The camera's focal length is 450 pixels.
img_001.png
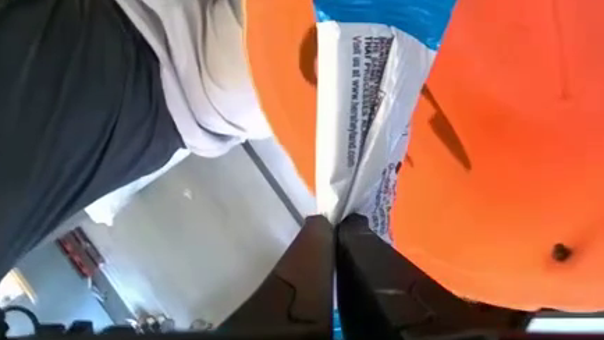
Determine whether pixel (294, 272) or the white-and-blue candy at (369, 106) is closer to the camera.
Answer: pixel (294, 272)
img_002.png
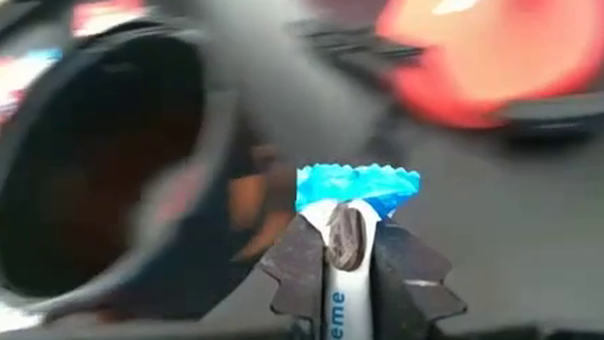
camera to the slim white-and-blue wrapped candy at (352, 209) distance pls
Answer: 0.094 m
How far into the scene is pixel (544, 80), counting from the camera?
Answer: 0.275 m
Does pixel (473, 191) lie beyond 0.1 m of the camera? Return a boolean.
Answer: true
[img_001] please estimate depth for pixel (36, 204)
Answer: 0.555 m
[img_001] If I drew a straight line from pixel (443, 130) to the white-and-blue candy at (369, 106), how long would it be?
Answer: 0.165 m
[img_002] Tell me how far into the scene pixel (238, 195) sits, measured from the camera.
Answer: 0.224 m
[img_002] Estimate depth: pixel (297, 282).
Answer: 0.070 m
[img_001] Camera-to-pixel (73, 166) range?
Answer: 0.583 m
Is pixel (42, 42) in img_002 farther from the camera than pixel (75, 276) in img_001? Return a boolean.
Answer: false
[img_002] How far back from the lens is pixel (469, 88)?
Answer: 0.289 m
